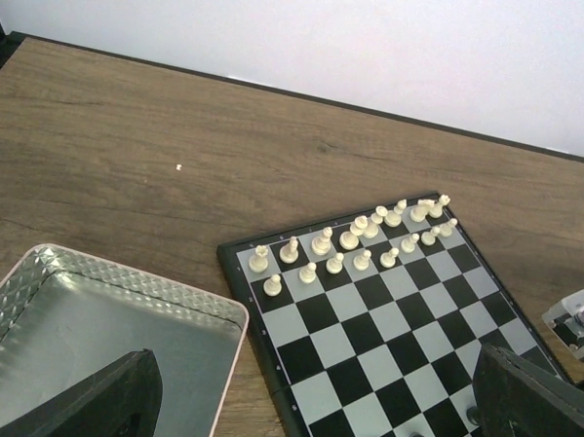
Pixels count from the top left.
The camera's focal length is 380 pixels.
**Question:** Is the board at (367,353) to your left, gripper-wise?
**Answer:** no

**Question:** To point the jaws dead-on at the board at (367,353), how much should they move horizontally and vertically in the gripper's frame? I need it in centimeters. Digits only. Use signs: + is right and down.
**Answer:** [+4.4, +16.7]

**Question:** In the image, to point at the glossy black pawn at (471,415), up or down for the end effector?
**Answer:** down

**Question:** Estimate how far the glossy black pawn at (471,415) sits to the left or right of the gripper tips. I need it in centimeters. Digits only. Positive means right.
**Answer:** +13.4

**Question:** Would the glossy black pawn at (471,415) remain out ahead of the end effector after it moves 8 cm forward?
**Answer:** yes

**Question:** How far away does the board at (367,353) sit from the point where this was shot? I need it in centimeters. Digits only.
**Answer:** 33.6

